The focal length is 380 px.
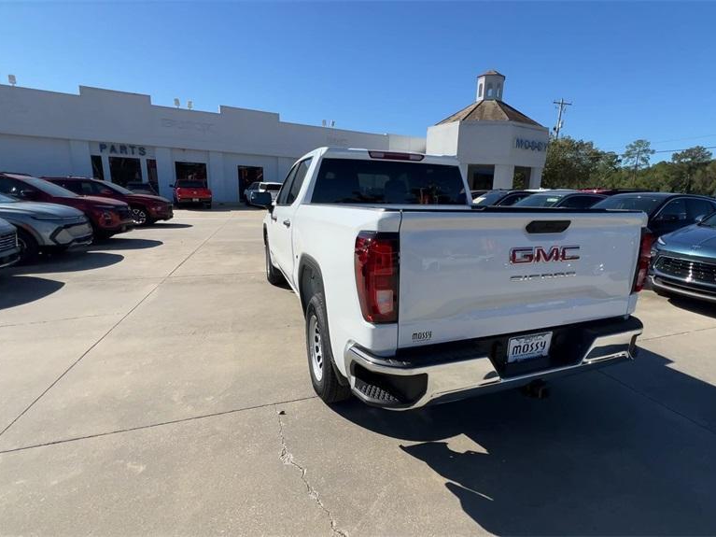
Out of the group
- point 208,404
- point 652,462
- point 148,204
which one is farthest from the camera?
point 148,204

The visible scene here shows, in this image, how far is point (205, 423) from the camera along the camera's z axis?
2.79 meters

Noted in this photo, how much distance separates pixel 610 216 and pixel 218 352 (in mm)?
3566

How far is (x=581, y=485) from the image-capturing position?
2157 mm

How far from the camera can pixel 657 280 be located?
5442 millimetres

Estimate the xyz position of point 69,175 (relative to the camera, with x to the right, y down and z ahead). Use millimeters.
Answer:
(-17255, -5627, 24288)

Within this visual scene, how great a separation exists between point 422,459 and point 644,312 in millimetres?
4525

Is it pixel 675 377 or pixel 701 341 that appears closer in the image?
pixel 675 377

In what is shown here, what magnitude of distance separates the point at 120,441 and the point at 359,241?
6.85 feet

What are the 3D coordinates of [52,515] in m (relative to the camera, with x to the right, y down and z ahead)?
(-1.53, 1.24, 2.04)

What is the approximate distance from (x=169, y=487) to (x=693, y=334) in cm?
549

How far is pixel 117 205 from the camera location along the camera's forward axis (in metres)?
10.3

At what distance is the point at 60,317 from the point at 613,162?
88.4m

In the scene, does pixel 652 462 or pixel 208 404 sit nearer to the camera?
pixel 652 462

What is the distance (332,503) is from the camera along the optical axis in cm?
208

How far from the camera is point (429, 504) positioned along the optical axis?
207cm

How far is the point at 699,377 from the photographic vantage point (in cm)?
336

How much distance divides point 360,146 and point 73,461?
29.6 metres

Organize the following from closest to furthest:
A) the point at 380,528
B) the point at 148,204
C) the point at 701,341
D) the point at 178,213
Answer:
1. the point at 380,528
2. the point at 701,341
3. the point at 148,204
4. the point at 178,213

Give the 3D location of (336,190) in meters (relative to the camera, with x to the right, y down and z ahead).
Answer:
(-0.21, -0.81, 4.05)

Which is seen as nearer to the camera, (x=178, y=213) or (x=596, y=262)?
(x=596, y=262)

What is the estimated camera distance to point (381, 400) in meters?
2.06

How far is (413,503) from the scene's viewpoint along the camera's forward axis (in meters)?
2.07
